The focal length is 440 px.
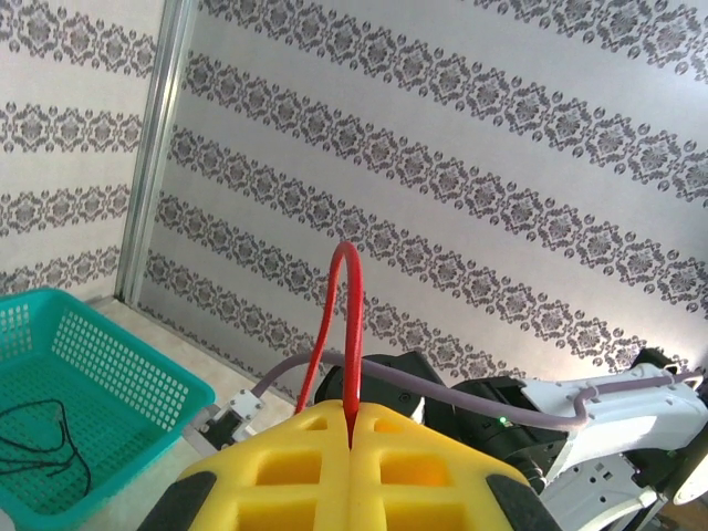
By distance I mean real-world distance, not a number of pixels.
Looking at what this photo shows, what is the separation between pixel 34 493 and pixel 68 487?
0.03 m

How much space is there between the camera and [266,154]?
30.20 inches

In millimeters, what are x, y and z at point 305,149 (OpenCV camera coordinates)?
(-69, -203, 741)

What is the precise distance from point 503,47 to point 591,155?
19.4 centimetres

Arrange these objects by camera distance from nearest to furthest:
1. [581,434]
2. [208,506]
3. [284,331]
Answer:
[208,506]
[581,434]
[284,331]

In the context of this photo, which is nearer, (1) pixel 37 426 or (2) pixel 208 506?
(2) pixel 208 506

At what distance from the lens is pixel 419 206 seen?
2.300ft

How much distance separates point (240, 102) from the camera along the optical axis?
75.7 cm

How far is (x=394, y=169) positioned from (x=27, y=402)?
2.093 ft

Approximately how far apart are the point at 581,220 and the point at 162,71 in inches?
28.94

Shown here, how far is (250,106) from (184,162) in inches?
7.08

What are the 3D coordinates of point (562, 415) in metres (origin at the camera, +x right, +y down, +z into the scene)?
(0.158, 0.107, 0.316)

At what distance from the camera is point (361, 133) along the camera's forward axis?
0.70 m

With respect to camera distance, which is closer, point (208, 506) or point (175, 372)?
point (208, 506)

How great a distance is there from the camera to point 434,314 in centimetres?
74.1

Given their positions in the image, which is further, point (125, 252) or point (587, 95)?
point (125, 252)

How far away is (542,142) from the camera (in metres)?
0.62

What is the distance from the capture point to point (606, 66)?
1.866 ft

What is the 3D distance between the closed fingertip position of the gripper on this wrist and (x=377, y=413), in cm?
1.1

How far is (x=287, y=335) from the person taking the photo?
85.4cm

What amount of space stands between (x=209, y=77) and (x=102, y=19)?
0.18 metres

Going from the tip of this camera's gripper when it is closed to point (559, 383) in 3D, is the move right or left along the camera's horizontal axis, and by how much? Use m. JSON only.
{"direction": "right", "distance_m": 0.173}

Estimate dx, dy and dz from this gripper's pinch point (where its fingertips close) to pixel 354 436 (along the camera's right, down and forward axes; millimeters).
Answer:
(1, -5, -17)

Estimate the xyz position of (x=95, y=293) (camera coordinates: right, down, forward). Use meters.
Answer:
(-0.517, 0.051, 0.890)

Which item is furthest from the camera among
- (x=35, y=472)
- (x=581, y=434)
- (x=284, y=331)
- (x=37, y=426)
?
(x=284, y=331)

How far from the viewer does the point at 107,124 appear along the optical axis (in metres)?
0.73

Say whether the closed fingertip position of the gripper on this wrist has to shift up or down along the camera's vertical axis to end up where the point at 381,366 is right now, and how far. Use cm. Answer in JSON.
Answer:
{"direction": "down", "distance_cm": 2.0}
